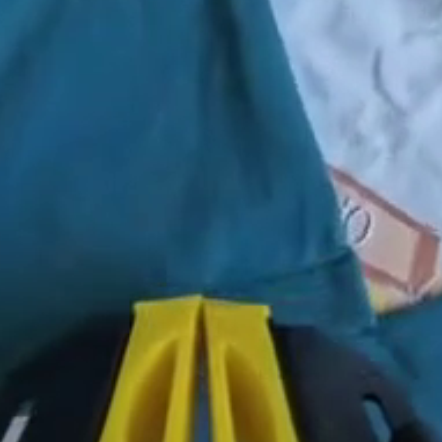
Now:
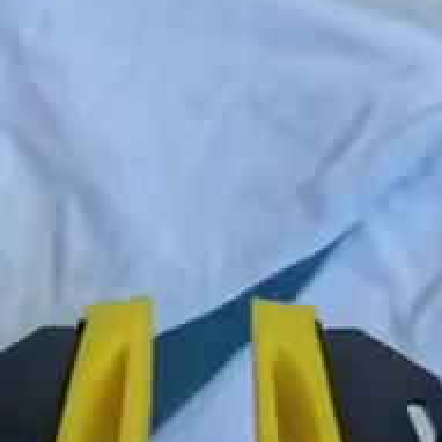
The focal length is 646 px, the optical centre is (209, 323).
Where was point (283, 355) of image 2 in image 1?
moved
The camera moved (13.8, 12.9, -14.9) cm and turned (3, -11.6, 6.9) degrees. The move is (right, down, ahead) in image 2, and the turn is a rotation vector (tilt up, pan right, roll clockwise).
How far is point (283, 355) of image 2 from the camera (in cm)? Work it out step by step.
Same point in image 1: it moved, so can't triangulate
Estimated depth ≈ 10.3 cm
